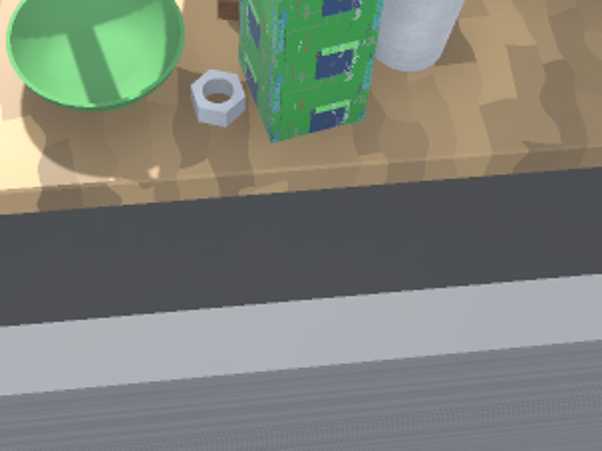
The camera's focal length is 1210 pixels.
How far away does the bowl seen at (96, 38) sit from the point where this was shot? Roughly is fine. Write numbers in words. eight hundred twenty-two millimetres
Does the gap between the lens and the spot at pixel (66, 20) exceed 1900 millimetres? no
Of the two, the spot at pixel (338, 62) and the spot at pixel (338, 205), which one is farther back? the spot at pixel (338, 205)
Camera-to-spot at pixel (328, 82) range? Roughly is fine. Write numbers in words. seven hundred fifty-two millimetres
How far from the camera would you say the spot at pixel (442, 450) is? Roughly is fine. Write numbers in words. four hundred eleven millimetres
Give an estimate of the distance between the bowl seen at (96, 38) and the spot at pixel (442, 450). Roughly is fine. Write numbers in words. four hundred ninety-six millimetres
What's the camera depth reading for the spot at pixel (38, 2)? Roughly is fine. Write numbers in words. eight hundred eight millimetres
